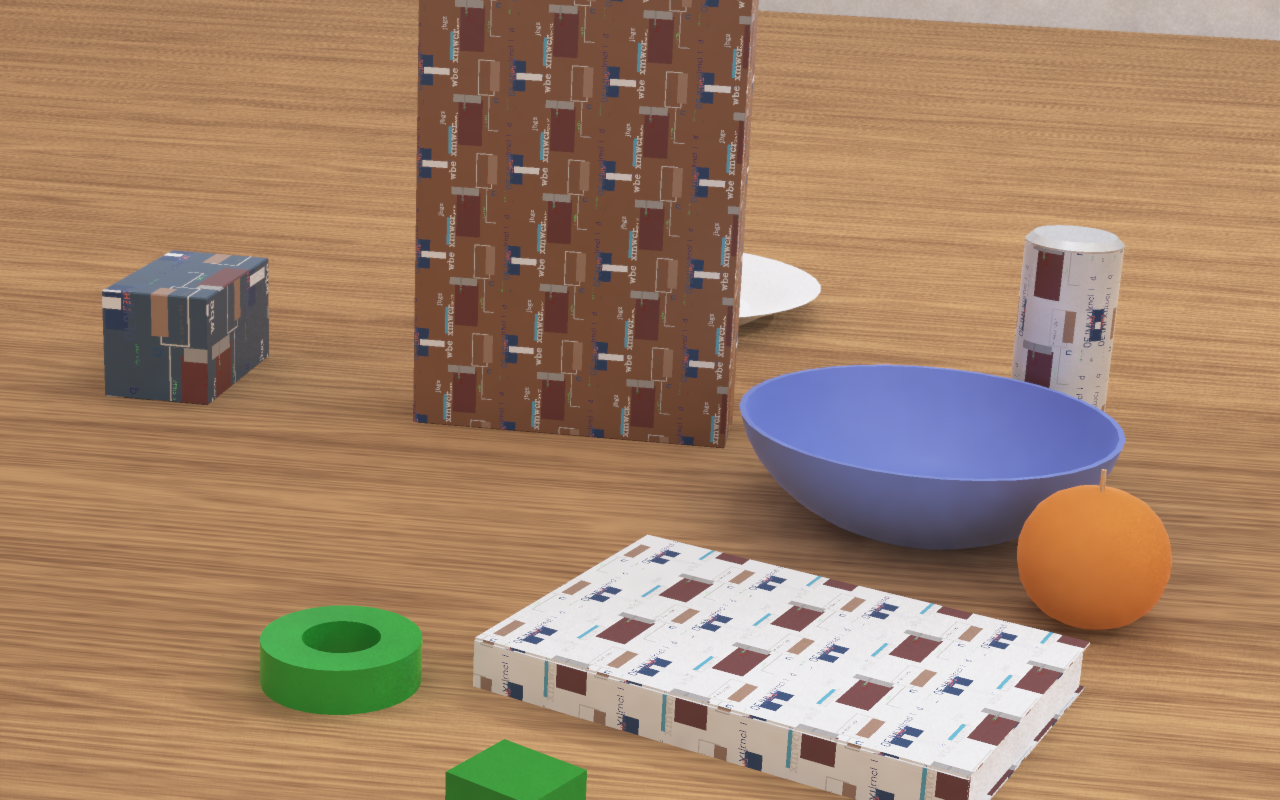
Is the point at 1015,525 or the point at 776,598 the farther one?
the point at 1015,525

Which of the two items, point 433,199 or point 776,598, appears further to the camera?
point 433,199

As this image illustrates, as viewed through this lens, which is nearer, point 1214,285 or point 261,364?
point 261,364

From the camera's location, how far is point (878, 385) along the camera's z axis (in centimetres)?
110.2

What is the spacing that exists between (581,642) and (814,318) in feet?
2.13

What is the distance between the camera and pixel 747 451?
3.687 ft

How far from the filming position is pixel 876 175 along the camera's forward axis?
1.98 meters

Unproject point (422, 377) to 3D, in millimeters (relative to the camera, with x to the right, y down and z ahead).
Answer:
(-124, -13, 1137)

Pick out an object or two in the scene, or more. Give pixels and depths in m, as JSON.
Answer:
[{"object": "book", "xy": [788, 672], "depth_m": 0.790}, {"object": "bowl", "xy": [925, 442], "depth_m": 1.092}]

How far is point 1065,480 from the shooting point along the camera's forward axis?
3.080ft

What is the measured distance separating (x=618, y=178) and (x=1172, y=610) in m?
0.38

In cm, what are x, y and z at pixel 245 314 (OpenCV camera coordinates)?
(-24.0, -5.2, 121.0)

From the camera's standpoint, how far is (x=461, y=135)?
1.09 m

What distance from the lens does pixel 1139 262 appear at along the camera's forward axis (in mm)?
1651

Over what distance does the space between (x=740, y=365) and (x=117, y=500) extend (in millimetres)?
446

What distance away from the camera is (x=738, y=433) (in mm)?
1155

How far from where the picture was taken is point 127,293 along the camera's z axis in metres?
1.15

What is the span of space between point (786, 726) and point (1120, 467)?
44.8 centimetres
